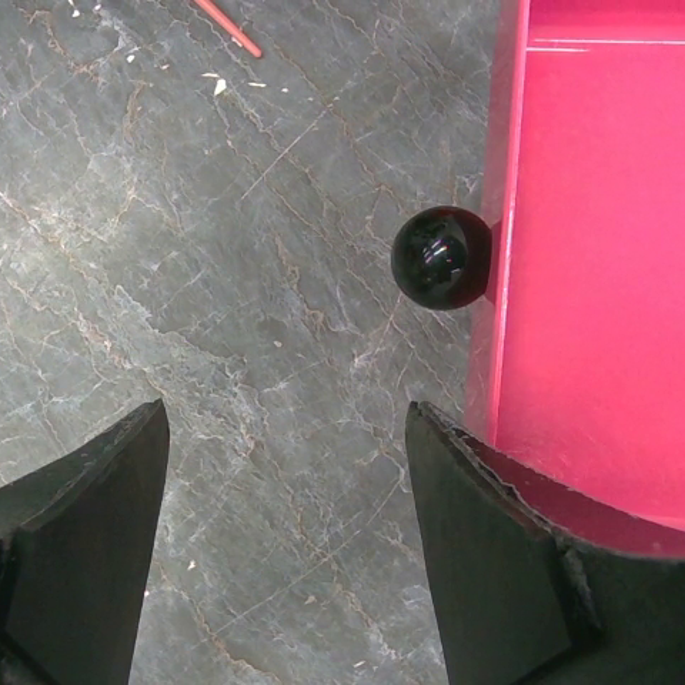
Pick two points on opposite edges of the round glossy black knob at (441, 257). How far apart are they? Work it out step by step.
Actual size: about 2.9 cm
Edge pixels: (441, 207), (441, 308)
Size in pixels = 308 - 207 = 101 px
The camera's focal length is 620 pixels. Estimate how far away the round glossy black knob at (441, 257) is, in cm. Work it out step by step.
Depth = focal length * actual size / size in pixels = 620 * 2.9 / 101 = 17.8 cm
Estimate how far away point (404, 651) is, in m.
0.29
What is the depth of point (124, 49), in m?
0.28
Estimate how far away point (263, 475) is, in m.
0.29
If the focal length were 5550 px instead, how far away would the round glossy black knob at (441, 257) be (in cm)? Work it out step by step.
Depth = focal length * actual size / size in pixels = 5550 * 2.9 / 101 = 159.4 cm
